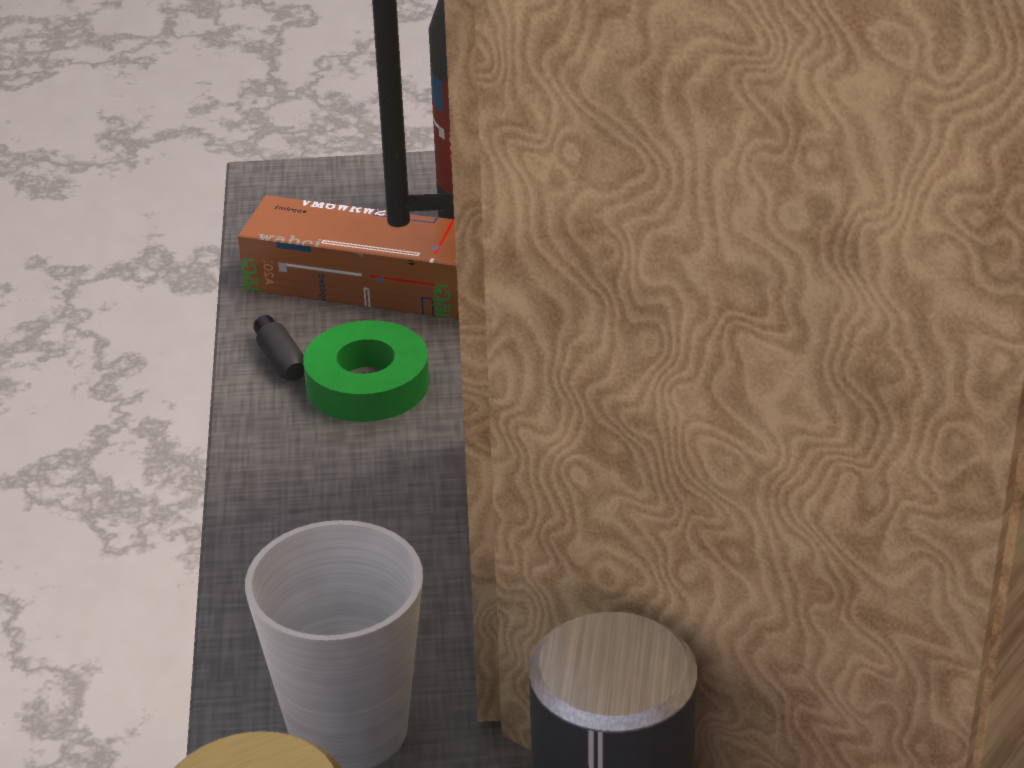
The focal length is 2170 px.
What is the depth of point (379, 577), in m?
0.975
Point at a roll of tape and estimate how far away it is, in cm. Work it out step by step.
Pixel: (370, 388)
Endpoints: (304, 371), (428, 371)
Span in the image = 428 - 304 = 124 px
Physical span ≈ 6.7 cm
Distance = focal length × physical span / span in the image = 2170 × 6.7 / 124 = 117.2 cm
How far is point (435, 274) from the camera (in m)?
1.234
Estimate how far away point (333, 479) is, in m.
1.137
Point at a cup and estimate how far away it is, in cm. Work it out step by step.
Pixel: (342, 671)
Endpoints: (258, 635), (414, 650)
Span in the image = √((414 - 258)² + (650 - 635)²) = 157 px
Physical span ≈ 6.8 cm
Distance = focal length × physical span / span in the image = 2170 × 6.8 / 157 = 94.0 cm
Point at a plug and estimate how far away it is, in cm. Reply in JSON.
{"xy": [279, 348], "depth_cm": 120.2}
